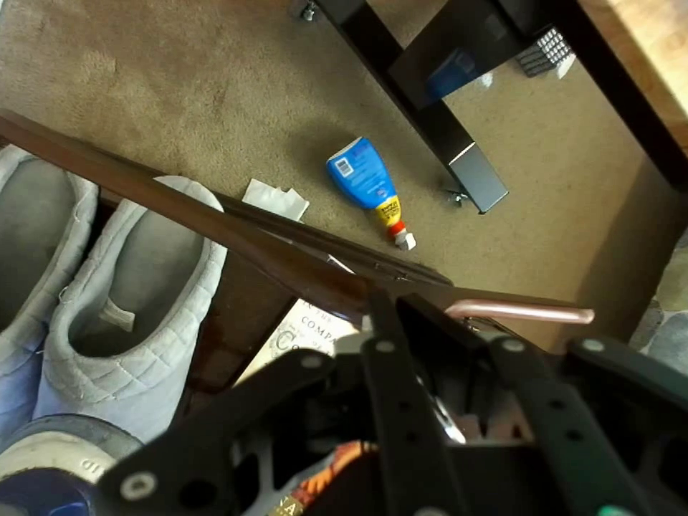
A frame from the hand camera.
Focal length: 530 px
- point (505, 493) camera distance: 86 millimetres.
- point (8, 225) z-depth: 370 millimetres.
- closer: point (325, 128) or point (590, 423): Point (590, 423).
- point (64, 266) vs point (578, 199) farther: Point (578, 199).
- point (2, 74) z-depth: 1083 millimetres.
